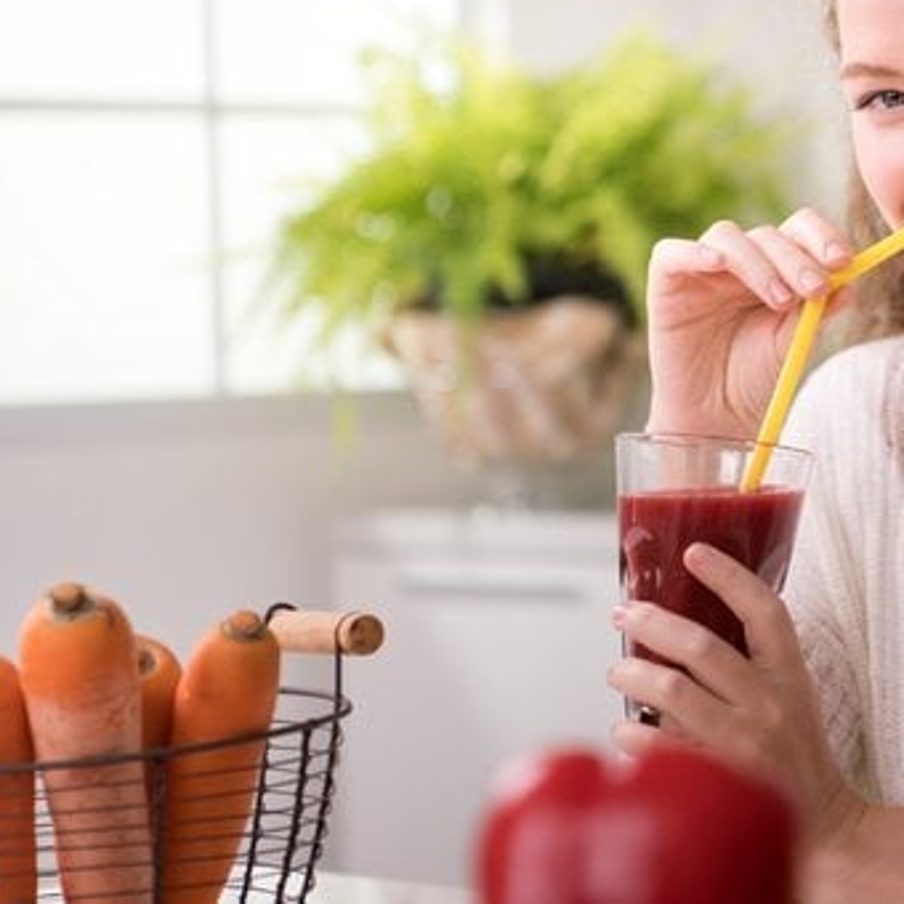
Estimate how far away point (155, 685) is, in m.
1.18
